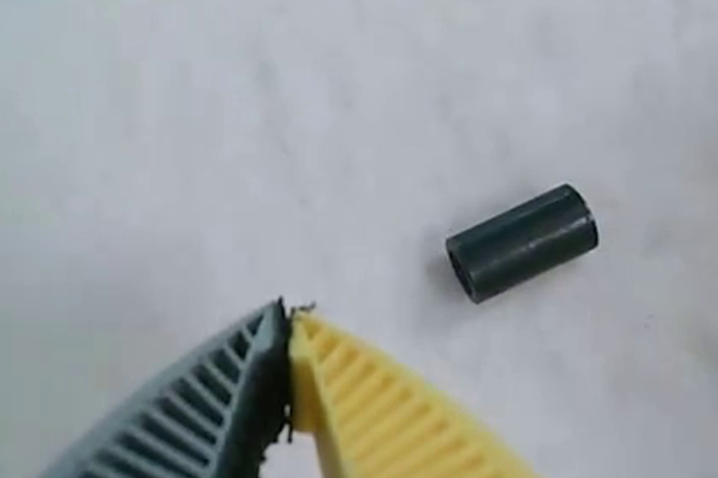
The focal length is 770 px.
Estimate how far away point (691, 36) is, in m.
0.22
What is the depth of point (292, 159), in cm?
22.2
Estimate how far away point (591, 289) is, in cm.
20.0
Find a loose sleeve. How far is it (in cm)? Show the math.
Position in the image: (523, 245)
Edges: (455, 274), (590, 211)
Apparent size = √((590 − 455)² + (274 − 211)²) = 149 px
Physical size ≈ 3.7 cm
Distance from the camera = focal length × physical size / apparent size = 770 × 3.7 / 149 = 19.1 cm
